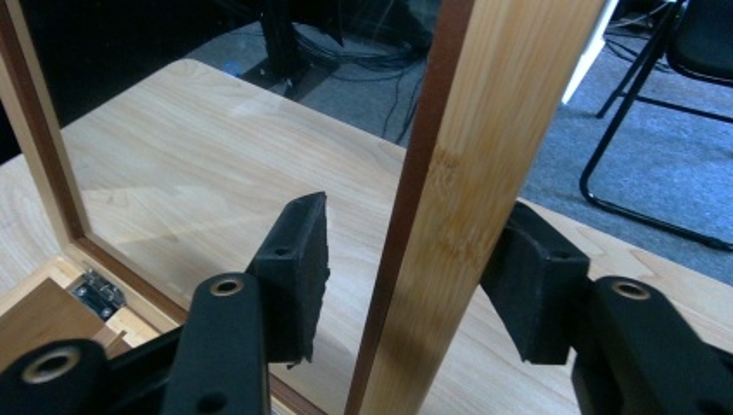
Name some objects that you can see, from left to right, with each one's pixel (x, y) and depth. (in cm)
- black cable: [616, 47]; 148.2 cm
- black folding chair: [695, 37]; 73.7 cm

